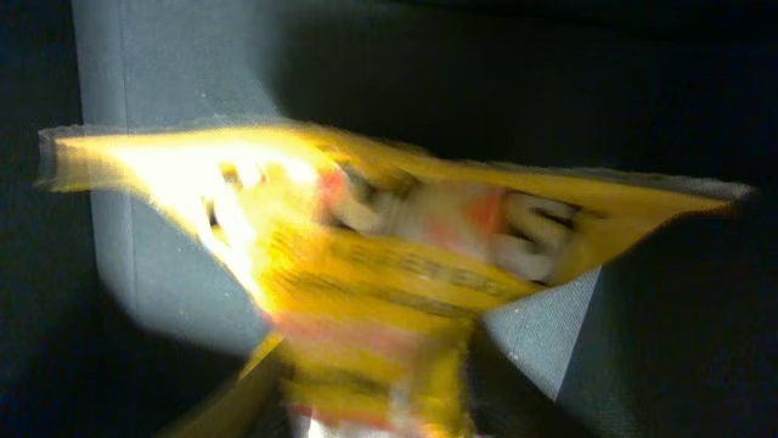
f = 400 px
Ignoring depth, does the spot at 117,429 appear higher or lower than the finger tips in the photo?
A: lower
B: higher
A

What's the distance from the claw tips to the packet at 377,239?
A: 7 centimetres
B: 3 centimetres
B

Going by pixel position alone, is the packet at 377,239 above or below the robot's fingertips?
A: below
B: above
B

